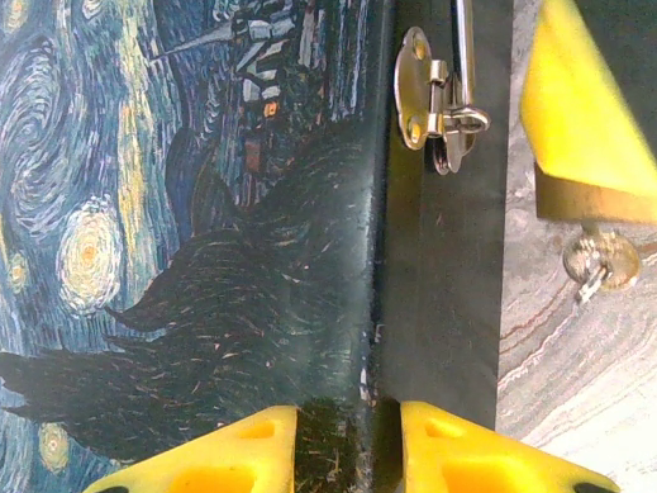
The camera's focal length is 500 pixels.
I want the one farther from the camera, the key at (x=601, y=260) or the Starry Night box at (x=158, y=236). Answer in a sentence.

Comparing the Starry Night box at (x=158, y=236) and the key at (x=601, y=260), the more distant object is the key.

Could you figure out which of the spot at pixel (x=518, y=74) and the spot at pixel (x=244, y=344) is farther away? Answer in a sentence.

Of the two, the spot at pixel (x=518, y=74) and the spot at pixel (x=244, y=344), the farther is the spot at pixel (x=518, y=74).

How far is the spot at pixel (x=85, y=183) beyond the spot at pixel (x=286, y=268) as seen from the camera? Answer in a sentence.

The additional distance from the camera to the spot at pixel (x=85, y=183), beyond the spot at pixel (x=286, y=268), is 4.4 cm.

